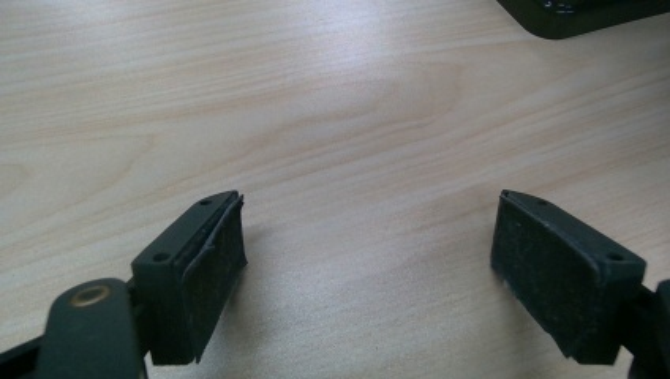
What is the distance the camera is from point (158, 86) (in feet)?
0.46

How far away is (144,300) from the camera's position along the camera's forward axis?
61 mm

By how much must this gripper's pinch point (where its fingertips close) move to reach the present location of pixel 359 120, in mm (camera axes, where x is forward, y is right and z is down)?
(18, 0, -34)

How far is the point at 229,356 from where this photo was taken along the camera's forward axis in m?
0.09

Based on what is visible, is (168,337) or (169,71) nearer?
(168,337)

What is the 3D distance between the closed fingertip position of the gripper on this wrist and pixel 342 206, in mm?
8

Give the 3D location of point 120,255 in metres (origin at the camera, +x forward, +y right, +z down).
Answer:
(0.106, -0.067, 0.020)

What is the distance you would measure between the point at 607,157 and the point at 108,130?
18.5 cm

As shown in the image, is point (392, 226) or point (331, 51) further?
point (331, 51)

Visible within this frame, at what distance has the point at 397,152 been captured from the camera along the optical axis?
0.12 meters

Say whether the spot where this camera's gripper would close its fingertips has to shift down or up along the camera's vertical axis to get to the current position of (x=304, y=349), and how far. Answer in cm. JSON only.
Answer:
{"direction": "down", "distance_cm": 3.6}

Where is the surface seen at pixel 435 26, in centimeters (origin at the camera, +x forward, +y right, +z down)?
(15.8, 4.6, -7.6)

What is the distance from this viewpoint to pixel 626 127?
13.0cm

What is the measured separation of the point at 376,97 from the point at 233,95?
2.27 inches

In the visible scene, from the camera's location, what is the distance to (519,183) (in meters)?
0.12

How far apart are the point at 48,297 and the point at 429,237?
115mm

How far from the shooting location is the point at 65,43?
152mm

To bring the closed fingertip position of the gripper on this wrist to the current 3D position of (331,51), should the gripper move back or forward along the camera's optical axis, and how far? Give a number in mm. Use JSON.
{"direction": "forward", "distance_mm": 36}

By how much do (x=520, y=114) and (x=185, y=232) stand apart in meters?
0.13

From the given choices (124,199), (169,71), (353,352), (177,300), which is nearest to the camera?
(177,300)

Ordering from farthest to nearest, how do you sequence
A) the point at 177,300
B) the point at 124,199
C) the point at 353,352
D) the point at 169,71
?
the point at 169,71, the point at 124,199, the point at 353,352, the point at 177,300

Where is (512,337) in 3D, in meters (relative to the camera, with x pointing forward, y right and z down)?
(0.095, 0.049, 0.041)

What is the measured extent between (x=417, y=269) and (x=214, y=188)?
7.2 centimetres

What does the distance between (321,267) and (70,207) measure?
0.09 metres

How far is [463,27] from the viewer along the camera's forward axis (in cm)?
15.8

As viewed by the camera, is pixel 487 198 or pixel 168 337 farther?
pixel 487 198

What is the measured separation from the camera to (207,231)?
0.07 metres
